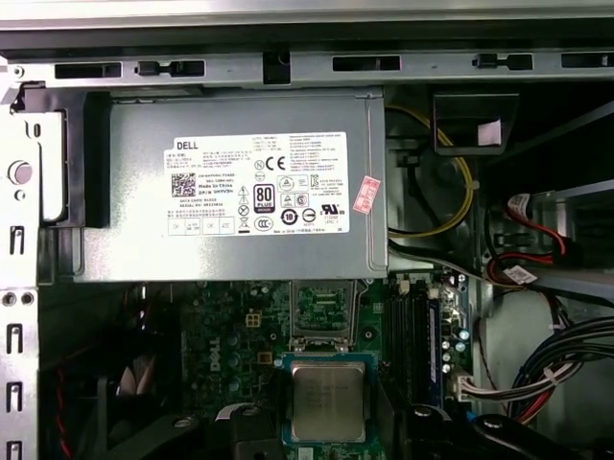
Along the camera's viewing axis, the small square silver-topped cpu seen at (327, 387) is 15.0 centimetres out.
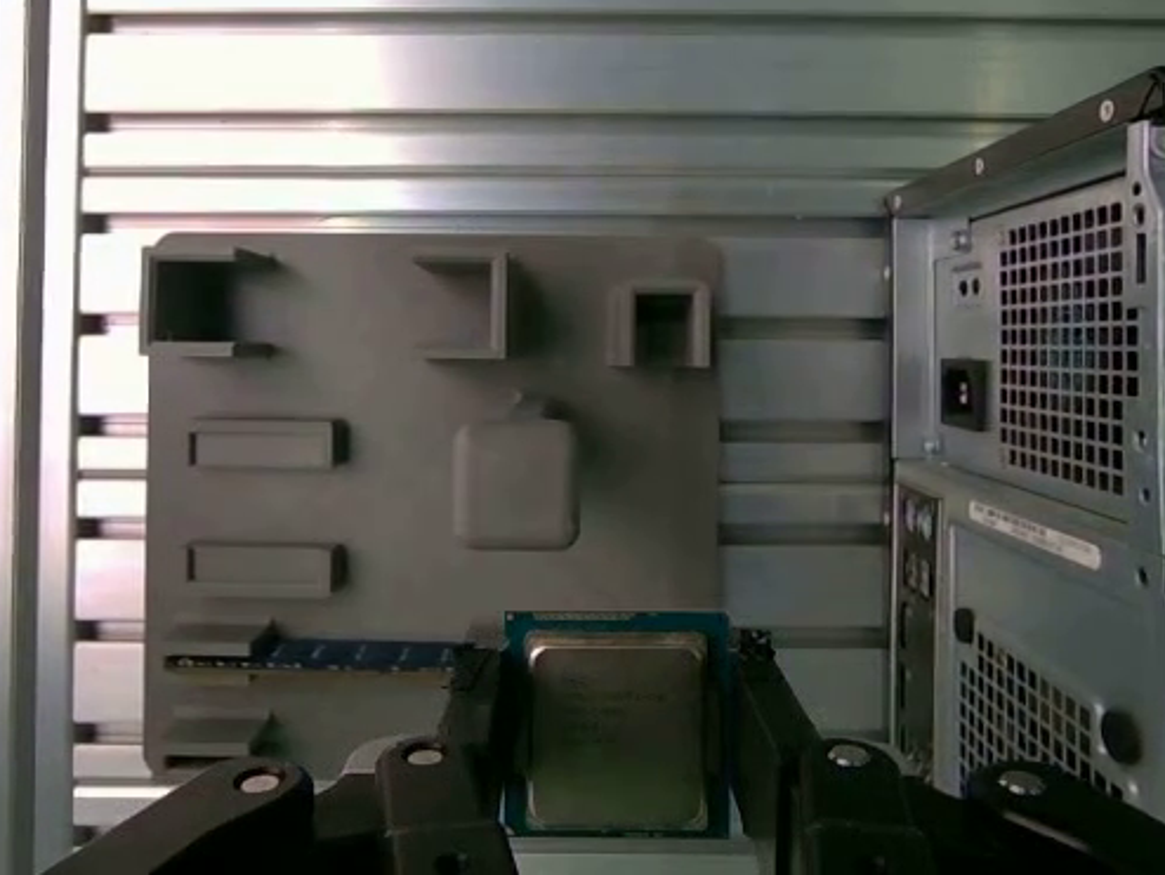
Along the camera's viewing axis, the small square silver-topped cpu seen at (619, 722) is 14.9 centimetres out.
